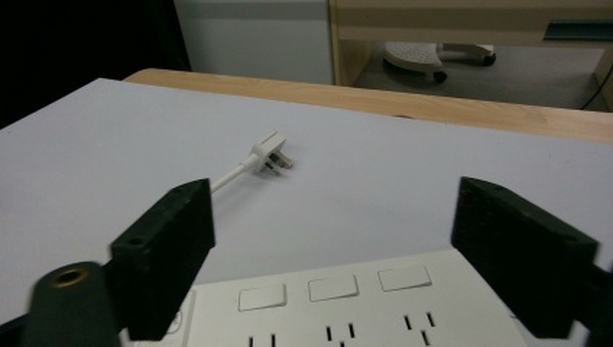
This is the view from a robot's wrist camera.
depth of the strip at <347, 304>
A) 30 cm B) 11 cm C) 7 cm D) 18 cm
-> D) 18 cm
From the camera's point of view, which is nearer: the plug at <271, 153> or point <301, 32>?
A) point <301, 32> B) the plug at <271, 153>
-> B) the plug at <271, 153>
Camera-to-point <347, 181> range?
A) 61 cm B) 30 cm
-> B) 30 cm
Tell me the distance from the viewpoint to point <28, 223>.
A) 31 cm B) 173 cm C) 97 cm D) 54 cm
-> A) 31 cm
Which of point <80, 165> and point <547, 25> is the camera farther from?
A) point <547, 25> B) point <80, 165>
-> A) point <547, 25>
Depth estimate for point <116, 295>, please.
A) 12 cm B) 23 cm C) 6 cm
-> C) 6 cm
From the camera, how far is point <360, 260>?
A) 15 cm B) 23 cm
-> B) 23 cm
Estimate the true distance between the strip at <347, 304> and the plug at <271, 153>.
A) 9 cm B) 16 cm
-> B) 16 cm
